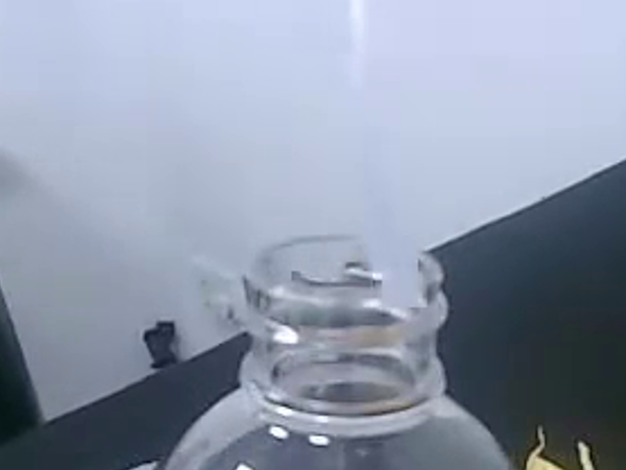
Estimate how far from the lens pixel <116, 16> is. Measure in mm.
roughly 1509 millimeters
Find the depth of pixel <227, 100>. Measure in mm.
roughly 1354 millimeters
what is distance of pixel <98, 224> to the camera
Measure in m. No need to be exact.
roughly 1.71 meters
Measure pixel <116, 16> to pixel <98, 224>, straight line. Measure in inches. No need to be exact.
roughly 14 inches
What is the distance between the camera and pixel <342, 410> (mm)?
roughly 108 millimeters
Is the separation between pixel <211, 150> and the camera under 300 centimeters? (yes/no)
yes
